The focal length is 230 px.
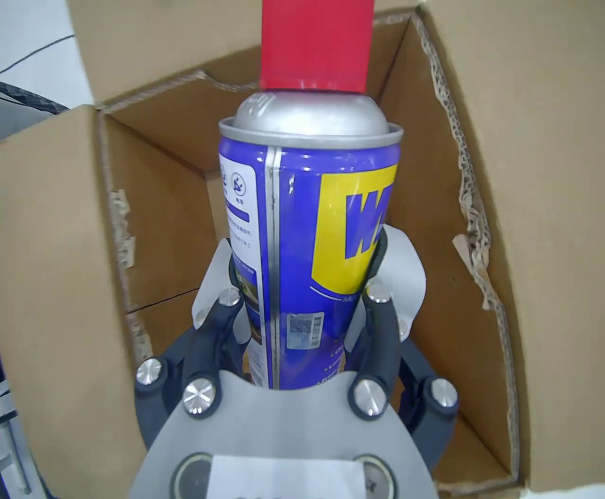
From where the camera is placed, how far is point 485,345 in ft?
0.43

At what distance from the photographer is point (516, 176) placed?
0.354 feet

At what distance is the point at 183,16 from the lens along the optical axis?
132mm

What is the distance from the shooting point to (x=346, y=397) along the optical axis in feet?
0.18

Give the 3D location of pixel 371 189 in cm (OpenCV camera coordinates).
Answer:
(2.3, -1.5, 6.6)

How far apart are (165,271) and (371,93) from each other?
0.791ft

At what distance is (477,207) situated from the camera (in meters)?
0.12

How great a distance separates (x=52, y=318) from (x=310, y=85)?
21.6 cm

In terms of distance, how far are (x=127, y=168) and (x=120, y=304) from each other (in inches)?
4.04

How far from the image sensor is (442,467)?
0.14 meters

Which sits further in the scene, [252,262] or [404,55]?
[404,55]

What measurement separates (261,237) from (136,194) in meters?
0.15

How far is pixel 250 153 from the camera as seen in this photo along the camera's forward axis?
62 mm

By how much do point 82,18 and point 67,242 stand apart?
15.8 centimetres

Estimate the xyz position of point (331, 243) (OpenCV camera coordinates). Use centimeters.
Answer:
(1.1, 0.1, 7.2)

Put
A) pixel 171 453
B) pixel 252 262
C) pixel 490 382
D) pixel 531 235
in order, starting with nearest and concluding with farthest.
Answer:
pixel 171 453
pixel 252 262
pixel 531 235
pixel 490 382

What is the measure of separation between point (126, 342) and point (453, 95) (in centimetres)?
25.3

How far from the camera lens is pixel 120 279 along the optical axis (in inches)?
5.83

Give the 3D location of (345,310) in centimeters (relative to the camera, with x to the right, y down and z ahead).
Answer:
(2.1, 2.9, 9.3)

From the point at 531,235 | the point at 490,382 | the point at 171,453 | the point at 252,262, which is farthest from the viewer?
the point at 490,382

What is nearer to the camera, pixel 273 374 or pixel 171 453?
pixel 171 453

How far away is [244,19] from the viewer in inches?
5.17

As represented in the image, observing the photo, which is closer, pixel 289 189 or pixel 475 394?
pixel 289 189
